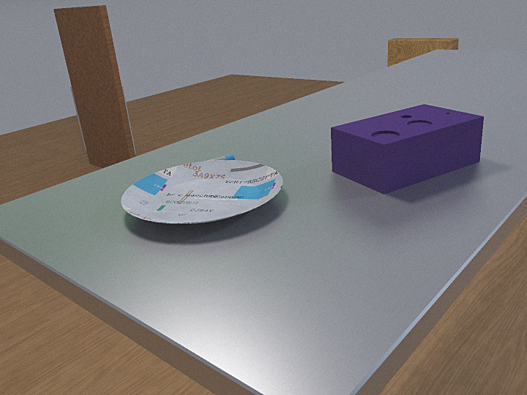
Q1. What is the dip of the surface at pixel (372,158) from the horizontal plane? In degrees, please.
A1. 90°.

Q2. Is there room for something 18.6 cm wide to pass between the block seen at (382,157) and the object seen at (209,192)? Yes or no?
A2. No.

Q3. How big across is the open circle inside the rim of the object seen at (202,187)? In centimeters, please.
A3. 20.0 cm.

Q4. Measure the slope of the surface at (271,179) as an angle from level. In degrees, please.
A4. 27°.

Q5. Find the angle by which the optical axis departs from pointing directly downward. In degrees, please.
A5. 67°.

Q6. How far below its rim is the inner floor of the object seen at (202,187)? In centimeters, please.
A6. 1.5 cm.

